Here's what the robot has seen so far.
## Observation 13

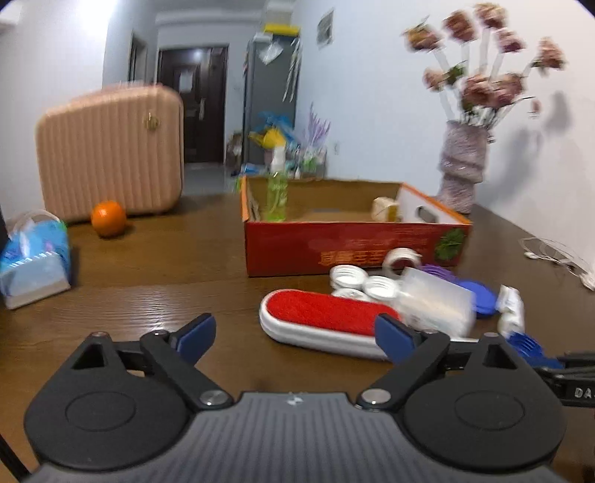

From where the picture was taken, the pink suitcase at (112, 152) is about 38.2 cm away.
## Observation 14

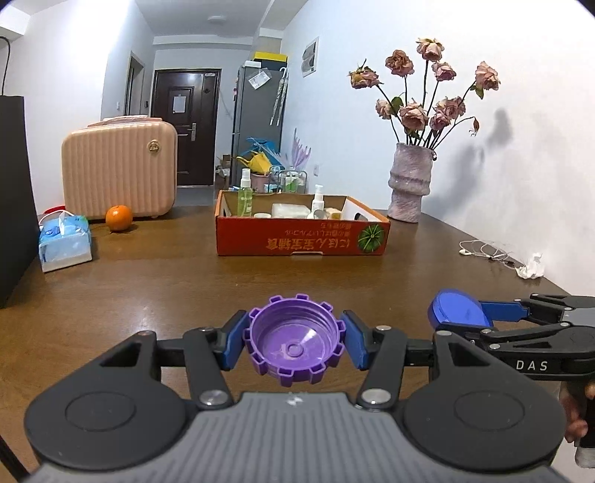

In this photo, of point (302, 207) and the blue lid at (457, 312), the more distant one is point (302, 207).
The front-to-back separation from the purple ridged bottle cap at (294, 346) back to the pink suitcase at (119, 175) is 39.9 cm.
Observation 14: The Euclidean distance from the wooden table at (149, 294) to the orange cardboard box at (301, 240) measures 26.6 cm.
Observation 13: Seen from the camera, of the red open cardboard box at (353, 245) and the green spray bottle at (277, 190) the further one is the green spray bottle.
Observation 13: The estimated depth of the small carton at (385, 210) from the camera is 49.5 cm.
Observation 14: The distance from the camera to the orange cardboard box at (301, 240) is 48.3 cm.
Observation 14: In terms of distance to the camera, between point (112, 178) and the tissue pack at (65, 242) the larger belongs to point (112, 178).
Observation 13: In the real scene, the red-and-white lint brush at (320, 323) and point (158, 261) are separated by 23.7 cm, point to point.
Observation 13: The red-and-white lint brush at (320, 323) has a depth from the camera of 22.0 cm.
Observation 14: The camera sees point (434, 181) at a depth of 93.1 cm.
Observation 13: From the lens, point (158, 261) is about 33.6 cm away.
